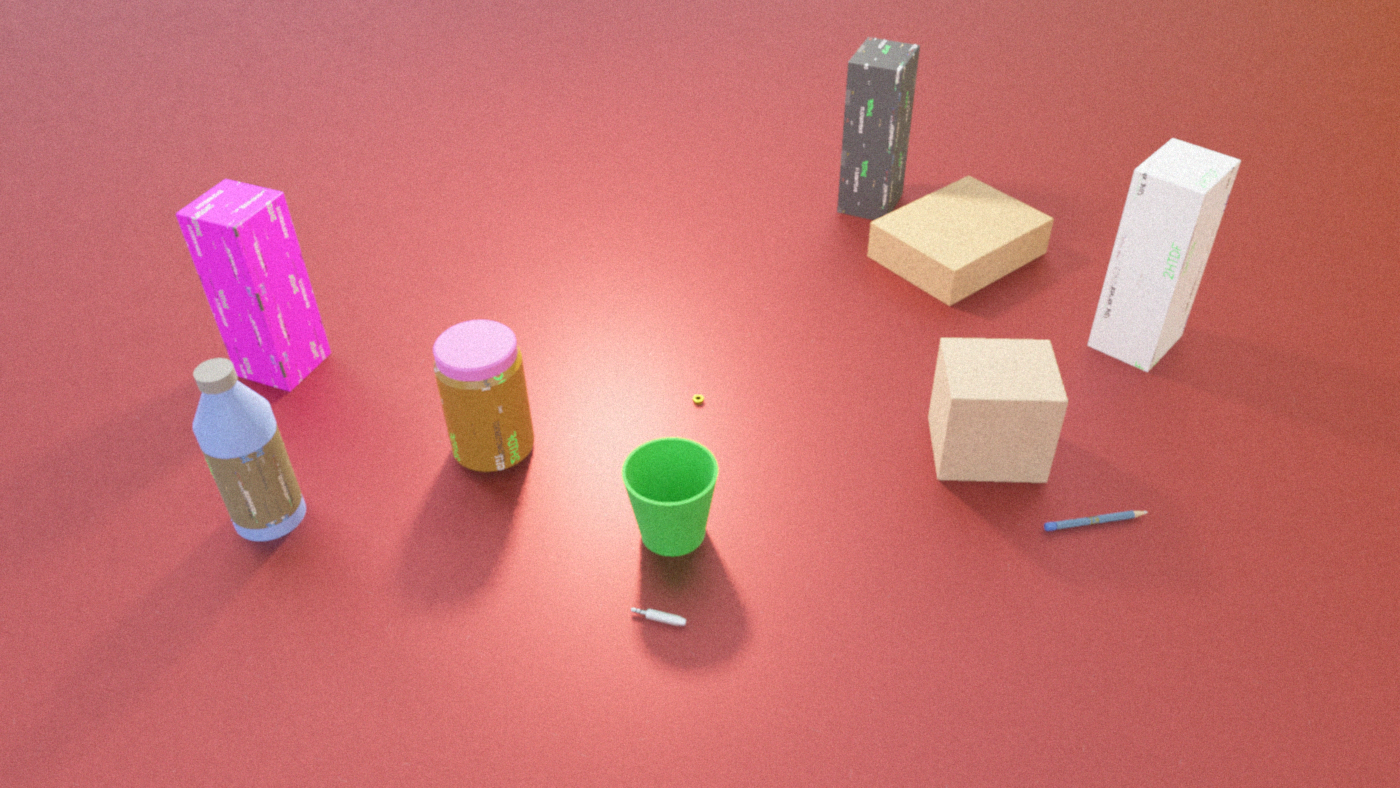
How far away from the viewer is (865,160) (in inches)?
51.23

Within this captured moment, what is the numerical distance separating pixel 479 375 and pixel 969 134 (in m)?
0.85

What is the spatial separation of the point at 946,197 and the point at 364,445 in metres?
0.71

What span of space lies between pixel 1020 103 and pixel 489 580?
106.6 centimetres

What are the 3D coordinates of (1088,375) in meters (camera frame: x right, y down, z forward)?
(0.392, -0.019, 1.120)

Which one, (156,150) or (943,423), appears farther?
(156,150)

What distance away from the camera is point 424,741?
817mm

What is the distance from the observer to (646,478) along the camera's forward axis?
0.96 metres

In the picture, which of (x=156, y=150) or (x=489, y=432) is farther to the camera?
(x=156, y=150)

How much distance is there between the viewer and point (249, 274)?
1.03 metres

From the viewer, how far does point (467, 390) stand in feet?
3.14

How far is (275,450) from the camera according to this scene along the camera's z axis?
3.051ft

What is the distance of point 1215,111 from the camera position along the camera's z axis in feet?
5.07

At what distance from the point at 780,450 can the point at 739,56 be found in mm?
878

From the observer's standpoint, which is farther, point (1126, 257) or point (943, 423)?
point (1126, 257)

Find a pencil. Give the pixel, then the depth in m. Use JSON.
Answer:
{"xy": [1092, 520], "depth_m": 0.963}

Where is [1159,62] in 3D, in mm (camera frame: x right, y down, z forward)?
(691, -499, 1668)

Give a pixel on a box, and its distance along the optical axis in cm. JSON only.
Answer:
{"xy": [996, 410], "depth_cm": 95.3}

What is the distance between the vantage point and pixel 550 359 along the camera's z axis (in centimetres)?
115.4
